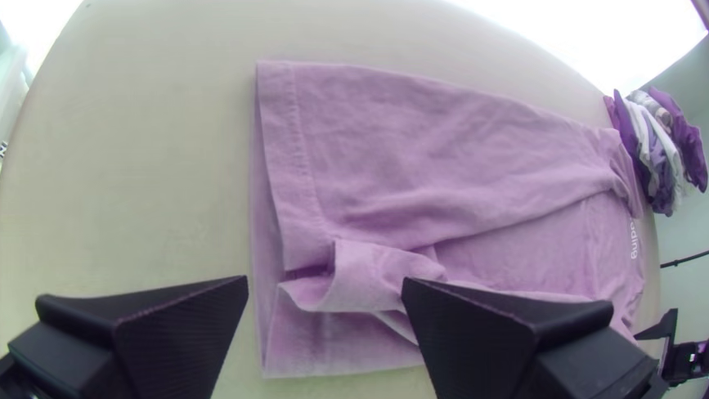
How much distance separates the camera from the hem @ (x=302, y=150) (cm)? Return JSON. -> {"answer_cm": 16.6}
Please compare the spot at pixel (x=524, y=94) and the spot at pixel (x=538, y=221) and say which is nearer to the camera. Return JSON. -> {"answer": "spot at pixel (x=538, y=221)"}
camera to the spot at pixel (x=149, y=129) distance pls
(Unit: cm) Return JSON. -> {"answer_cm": 14.1}
